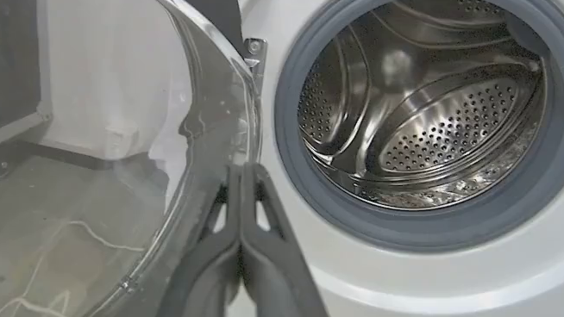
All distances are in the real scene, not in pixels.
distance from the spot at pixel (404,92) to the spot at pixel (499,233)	39.1cm
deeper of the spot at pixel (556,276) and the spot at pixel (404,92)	the spot at pixel (404,92)
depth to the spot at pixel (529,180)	49.2cm
